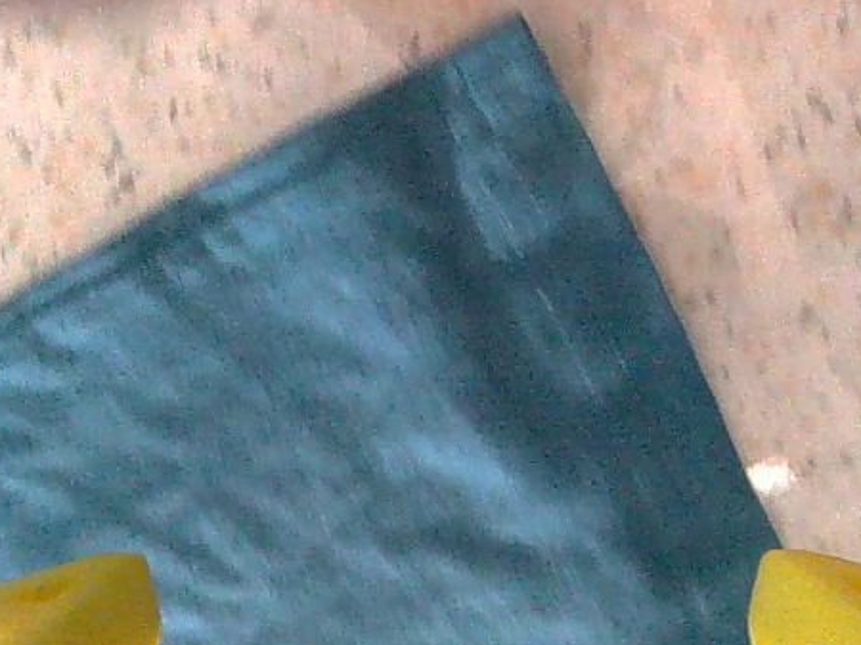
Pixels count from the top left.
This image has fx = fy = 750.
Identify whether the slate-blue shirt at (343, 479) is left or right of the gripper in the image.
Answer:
left
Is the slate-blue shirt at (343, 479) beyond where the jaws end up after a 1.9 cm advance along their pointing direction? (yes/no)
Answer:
yes
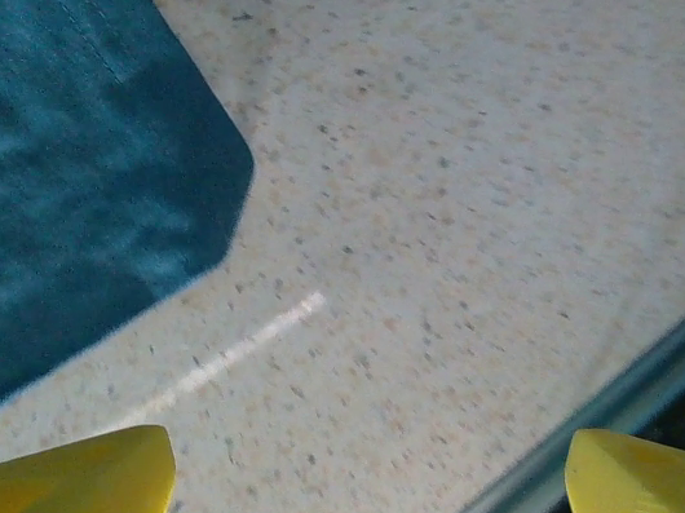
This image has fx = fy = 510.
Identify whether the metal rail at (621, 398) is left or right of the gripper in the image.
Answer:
right
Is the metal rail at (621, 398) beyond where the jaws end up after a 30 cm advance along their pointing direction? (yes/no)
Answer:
no
